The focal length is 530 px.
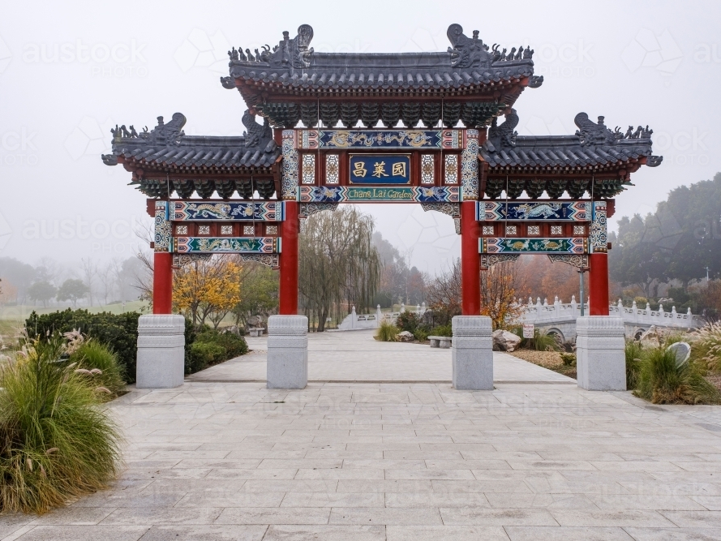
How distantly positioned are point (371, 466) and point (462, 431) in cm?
177

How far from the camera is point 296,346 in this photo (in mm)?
9027

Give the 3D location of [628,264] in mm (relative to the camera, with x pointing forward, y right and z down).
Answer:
(44453, 22920, -493)

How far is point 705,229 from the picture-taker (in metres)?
40.4

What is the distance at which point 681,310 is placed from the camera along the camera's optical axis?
35.9 meters

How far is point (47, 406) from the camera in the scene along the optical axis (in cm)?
400

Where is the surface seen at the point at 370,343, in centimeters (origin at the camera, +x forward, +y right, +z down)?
(2208, 41, 306)

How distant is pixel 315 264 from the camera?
29.1 meters

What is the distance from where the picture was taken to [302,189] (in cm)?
938

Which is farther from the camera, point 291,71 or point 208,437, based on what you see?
point 291,71

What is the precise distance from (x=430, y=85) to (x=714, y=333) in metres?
8.86

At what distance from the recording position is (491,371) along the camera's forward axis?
8.92 m

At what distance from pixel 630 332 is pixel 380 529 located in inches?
1163

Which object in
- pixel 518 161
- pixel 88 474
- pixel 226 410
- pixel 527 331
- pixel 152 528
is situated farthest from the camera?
pixel 527 331

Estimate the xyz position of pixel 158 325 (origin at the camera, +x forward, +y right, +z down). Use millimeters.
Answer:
(9229, -3495, 954)

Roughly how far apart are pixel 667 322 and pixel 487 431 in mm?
28399

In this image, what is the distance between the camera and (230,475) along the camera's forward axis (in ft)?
14.6

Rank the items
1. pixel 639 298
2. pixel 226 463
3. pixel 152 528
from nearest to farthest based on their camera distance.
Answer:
pixel 152 528 < pixel 226 463 < pixel 639 298

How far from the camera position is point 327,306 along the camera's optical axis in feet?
99.1

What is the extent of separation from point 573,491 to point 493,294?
17.9m

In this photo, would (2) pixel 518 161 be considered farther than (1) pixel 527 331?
No

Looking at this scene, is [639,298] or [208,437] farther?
[639,298]

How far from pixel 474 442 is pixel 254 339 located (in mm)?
21838
